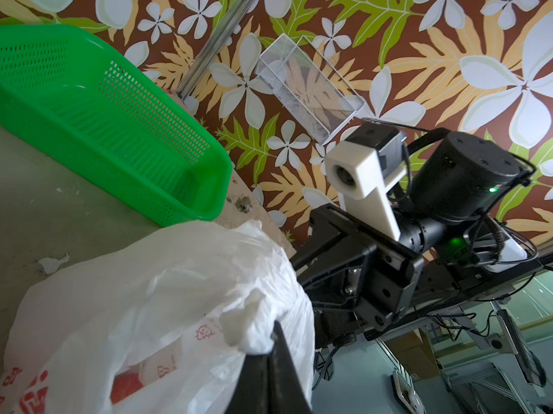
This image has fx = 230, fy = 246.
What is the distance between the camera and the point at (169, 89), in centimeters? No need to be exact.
About 78 centimeters

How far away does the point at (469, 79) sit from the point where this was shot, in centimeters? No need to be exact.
About 58 centimeters

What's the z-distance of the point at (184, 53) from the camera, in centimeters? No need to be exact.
About 70 centimeters

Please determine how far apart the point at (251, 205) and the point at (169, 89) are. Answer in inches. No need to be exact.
About 19 inches

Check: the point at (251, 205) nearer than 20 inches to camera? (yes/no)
No

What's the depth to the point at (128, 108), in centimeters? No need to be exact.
About 50 centimeters

